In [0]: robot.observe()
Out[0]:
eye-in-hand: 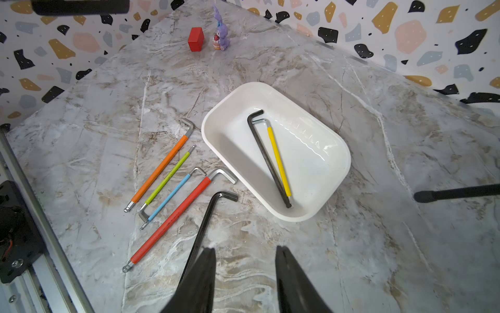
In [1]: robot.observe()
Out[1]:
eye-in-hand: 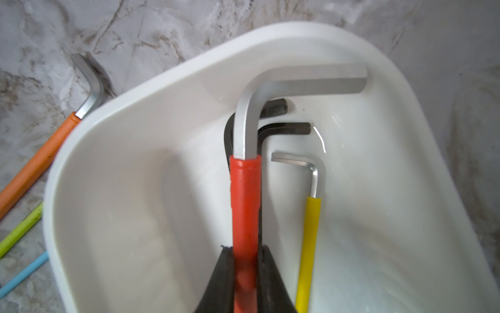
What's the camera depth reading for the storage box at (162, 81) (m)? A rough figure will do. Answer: Around 0.07 m.
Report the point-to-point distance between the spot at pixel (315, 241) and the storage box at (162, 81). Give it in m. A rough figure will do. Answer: Around 0.13 m.
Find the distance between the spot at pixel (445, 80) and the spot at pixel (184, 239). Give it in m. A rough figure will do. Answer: Around 0.22 m.
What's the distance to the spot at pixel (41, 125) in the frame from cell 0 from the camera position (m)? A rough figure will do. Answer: Around 0.45 m.
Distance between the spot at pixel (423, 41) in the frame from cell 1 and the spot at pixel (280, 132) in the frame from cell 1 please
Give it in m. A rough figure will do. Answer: Around 0.12 m.
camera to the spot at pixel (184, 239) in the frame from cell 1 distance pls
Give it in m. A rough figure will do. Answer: Around 0.14 m.
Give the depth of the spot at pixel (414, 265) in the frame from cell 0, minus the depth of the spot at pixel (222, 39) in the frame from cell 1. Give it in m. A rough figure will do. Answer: 0.13 m.
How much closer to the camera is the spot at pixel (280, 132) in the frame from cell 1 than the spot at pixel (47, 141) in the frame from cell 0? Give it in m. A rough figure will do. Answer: 0.30 m.
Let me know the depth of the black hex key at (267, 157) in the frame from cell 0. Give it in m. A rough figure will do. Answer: Around 0.35 m.
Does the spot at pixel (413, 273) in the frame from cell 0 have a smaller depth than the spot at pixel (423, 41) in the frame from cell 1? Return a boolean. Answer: False
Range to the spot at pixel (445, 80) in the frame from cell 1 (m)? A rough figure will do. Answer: Around 0.12 m.
